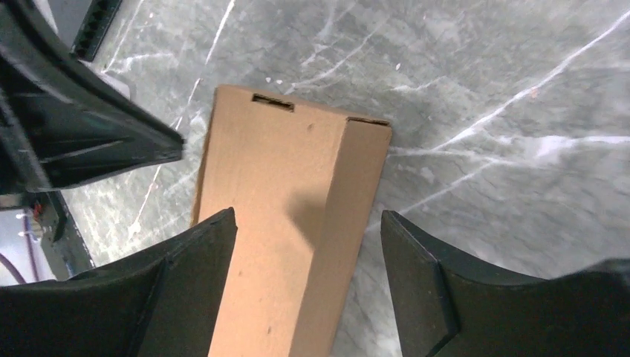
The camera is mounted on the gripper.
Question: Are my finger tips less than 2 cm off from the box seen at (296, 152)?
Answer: no

